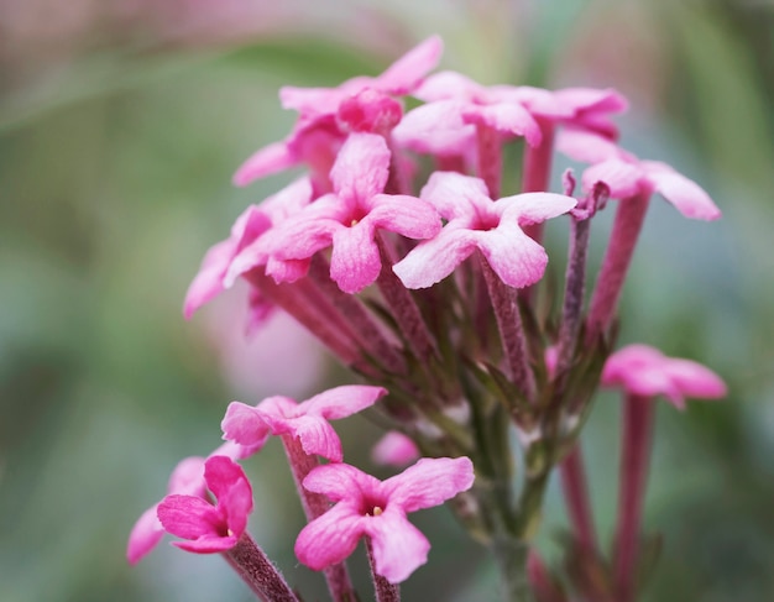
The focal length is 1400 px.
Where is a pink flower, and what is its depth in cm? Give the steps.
Pixel: (335, 110)
Endpoints: (236, 184), (442, 48)
Size in pixels = sqrt((442 - 236)^2 + (184 - 48)^2) = 247 px
Physical size ≈ 1.7 cm
Depth = focal length * physical size / size in pixels = 1400 * 1.7 / 247 = 9.6 cm
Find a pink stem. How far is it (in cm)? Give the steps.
Pixel: (616, 263)
Endpoints: (591, 341), (641, 190)
Size in pixels = sqrt((641 - 591)^2 + (341 - 190)^2) = 159 px
Physical size ≈ 1.1 cm
Depth = focal length * physical size / size in pixels = 1400 * 1.1 / 159 = 9.7 cm
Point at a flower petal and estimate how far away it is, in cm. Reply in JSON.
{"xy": [429, 482], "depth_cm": 8.1}
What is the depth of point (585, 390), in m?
0.097
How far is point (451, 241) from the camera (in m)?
0.084
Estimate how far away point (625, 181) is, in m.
0.092
